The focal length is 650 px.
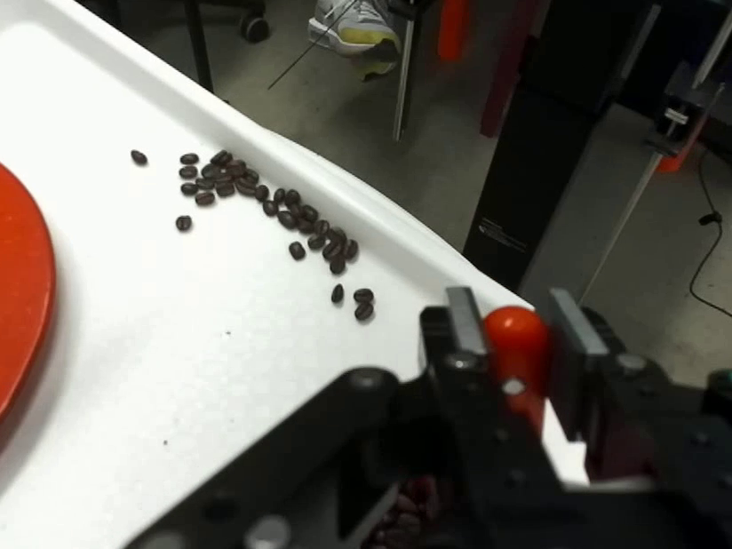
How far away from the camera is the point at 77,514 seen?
281 mm

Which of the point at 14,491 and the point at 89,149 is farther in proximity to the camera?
the point at 89,149

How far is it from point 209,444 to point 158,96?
224 millimetres

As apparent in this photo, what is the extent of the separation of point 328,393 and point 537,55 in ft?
1.686

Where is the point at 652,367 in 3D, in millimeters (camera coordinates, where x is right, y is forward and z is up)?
(57, 128, -18)

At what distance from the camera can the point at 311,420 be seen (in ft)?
0.361

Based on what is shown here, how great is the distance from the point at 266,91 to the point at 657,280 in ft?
3.192

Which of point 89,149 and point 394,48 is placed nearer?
point 89,149

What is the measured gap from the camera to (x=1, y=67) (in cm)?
42.0

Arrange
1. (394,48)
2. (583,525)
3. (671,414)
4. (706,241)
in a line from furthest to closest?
(706,241)
(394,48)
(671,414)
(583,525)

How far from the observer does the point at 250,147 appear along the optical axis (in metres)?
0.378

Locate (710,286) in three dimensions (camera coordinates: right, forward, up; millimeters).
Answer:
(710, 1328, -25)

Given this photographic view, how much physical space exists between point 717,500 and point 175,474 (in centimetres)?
25.0

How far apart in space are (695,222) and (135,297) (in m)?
1.376

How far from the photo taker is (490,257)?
0.771 m

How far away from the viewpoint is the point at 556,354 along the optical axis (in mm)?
153

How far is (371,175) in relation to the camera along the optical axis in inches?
55.24

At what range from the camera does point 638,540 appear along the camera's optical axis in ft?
0.288

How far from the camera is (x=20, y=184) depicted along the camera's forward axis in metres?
0.346

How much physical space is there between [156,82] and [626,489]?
0.378 meters

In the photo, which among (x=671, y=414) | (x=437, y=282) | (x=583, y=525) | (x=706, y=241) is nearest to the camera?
(x=583, y=525)

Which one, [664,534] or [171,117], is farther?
[171,117]

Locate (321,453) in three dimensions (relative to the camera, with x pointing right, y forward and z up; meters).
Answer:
(-0.007, 0.102, -0.028)
